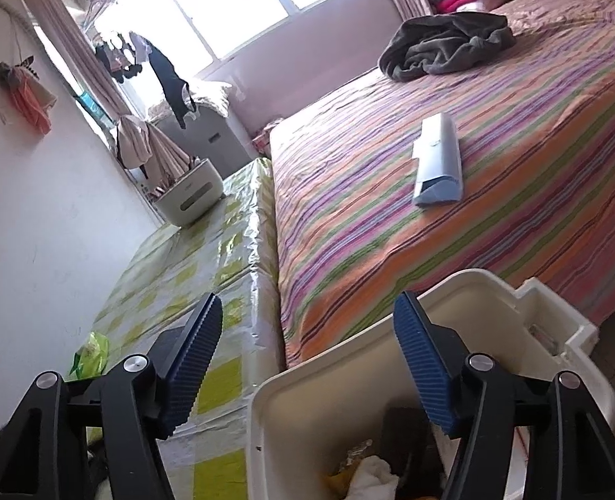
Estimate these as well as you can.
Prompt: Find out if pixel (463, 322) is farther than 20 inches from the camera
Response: Nope

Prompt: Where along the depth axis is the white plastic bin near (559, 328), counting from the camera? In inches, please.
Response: Around 5.9 inches

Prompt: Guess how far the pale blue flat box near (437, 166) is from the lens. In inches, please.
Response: Around 11.7 inches

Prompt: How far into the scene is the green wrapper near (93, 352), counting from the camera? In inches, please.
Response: Around 18.2 inches

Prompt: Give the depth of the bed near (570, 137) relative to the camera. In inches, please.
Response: Around 10.5 inches

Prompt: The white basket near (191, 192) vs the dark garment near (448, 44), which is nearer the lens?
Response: The dark garment

